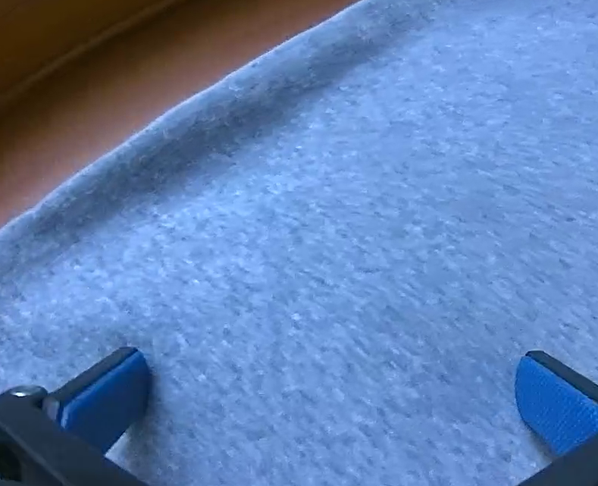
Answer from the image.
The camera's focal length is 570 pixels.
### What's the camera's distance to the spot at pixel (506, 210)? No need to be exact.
The camera is 18 centimetres from the spot at pixel (506, 210).

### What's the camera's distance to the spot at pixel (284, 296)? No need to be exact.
The camera is 17 centimetres from the spot at pixel (284, 296).

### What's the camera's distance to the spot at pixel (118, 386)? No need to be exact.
The camera is 13 centimetres from the spot at pixel (118, 386).

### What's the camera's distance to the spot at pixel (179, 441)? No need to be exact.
The camera is 15 centimetres from the spot at pixel (179, 441).

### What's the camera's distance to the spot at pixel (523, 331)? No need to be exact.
The camera is 15 centimetres from the spot at pixel (523, 331).

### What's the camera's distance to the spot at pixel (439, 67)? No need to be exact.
The camera is 22 centimetres from the spot at pixel (439, 67).

